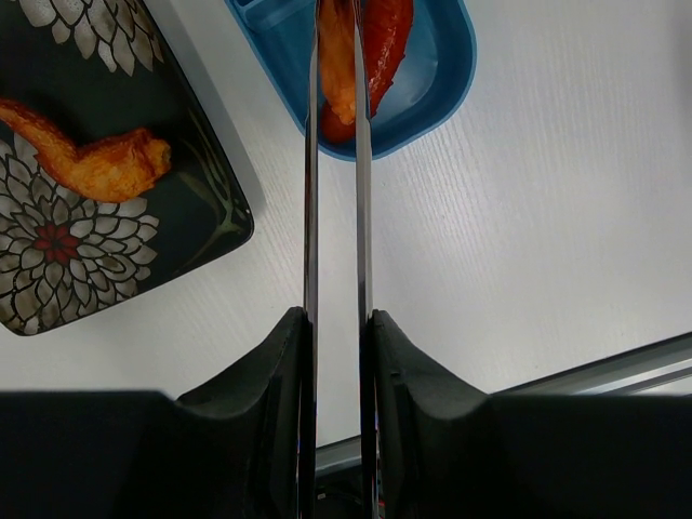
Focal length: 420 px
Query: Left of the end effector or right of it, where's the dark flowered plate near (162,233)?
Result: Left for the dark flowered plate near (162,233).
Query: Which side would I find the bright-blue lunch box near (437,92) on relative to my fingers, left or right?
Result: I'm going with right.
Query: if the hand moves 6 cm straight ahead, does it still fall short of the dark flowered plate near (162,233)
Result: Yes.
